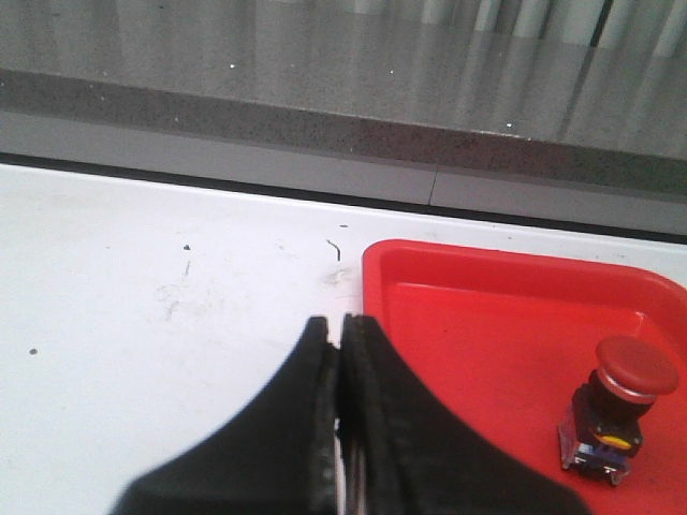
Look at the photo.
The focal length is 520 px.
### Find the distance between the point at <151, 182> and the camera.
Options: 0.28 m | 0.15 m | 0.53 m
0.53 m

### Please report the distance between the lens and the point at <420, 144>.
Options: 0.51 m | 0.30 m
0.51 m

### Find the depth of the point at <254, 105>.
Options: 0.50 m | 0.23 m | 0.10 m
0.50 m

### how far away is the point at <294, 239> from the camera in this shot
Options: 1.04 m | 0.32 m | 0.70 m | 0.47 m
0.47 m

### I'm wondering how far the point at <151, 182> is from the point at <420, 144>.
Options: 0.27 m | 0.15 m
0.27 m

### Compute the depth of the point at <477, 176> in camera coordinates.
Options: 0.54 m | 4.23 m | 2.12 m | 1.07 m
0.54 m

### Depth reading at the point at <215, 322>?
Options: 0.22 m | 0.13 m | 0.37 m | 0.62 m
0.37 m

